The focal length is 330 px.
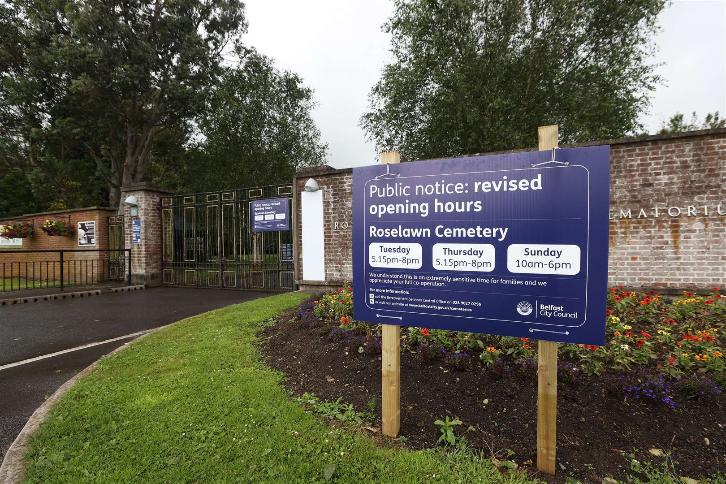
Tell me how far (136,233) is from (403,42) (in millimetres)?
13585

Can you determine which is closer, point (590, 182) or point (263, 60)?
point (590, 182)

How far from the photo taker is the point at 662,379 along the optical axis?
252 centimetres

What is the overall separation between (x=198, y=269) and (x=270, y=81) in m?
14.1

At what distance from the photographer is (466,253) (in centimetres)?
214

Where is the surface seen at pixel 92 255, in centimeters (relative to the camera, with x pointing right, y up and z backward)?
(-999, -50, -1210)

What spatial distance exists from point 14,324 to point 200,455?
6.44 m

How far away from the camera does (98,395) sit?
2.95 meters

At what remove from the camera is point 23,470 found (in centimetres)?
203

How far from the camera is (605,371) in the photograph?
280cm

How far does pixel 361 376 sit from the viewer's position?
313 cm

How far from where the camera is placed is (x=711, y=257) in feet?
17.0

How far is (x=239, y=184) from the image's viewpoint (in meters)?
20.0

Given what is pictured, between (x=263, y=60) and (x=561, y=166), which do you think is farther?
(x=263, y=60)

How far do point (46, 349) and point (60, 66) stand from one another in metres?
14.4

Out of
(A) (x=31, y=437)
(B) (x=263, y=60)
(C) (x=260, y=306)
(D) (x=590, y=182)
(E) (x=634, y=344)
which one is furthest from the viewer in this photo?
(B) (x=263, y=60)

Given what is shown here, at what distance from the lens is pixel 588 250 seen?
6.06 feet

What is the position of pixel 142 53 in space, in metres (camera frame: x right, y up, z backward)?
(-9.30, 7.96, -13.84)

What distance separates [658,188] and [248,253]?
9203 millimetres

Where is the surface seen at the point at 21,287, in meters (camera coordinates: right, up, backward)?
(-10.99, -1.48, -10.56)

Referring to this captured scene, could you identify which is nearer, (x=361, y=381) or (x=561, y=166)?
(x=561, y=166)

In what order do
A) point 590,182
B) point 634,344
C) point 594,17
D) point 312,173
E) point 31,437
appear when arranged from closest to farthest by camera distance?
1. point 590,182
2. point 31,437
3. point 634,344
4. point 312,173
5. point 594,17

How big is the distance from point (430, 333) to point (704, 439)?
2051mm
